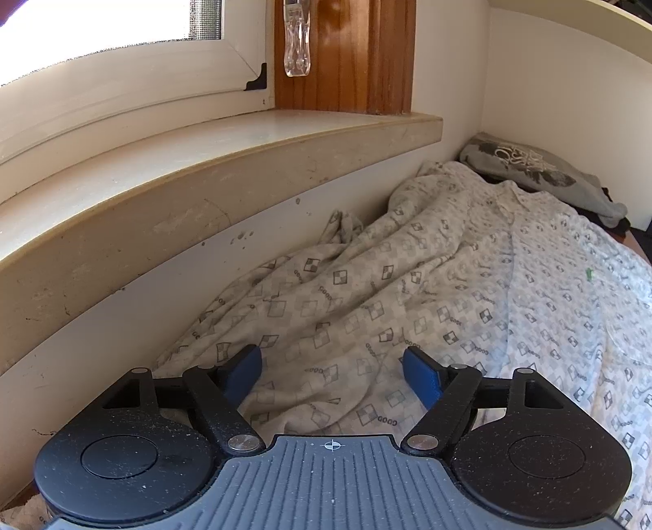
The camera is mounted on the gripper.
Question: Estimate the true distance between the point at column 416, row 128 and the point at column 375, row 116. A rough figure will do.
Answer: 0.04 m

Question: Which is further off, the point at column 271, row 181 or the point at column 400, row 30?
Answer: the point at column 400, row 30

Question: For my depth test, please say which of the point at column 375, row 116 and the point at column 228, row 310 is the farther object.
Answer: the point at column 375, row 116

